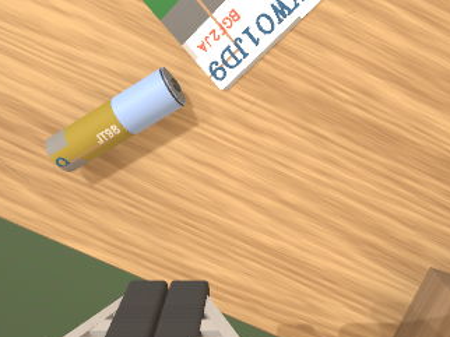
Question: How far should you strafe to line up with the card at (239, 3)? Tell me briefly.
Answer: 15 millimetres right, more or less.

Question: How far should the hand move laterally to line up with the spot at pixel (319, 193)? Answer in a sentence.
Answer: It comes to 53 millimetres right.

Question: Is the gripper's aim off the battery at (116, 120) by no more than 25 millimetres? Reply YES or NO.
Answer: NO

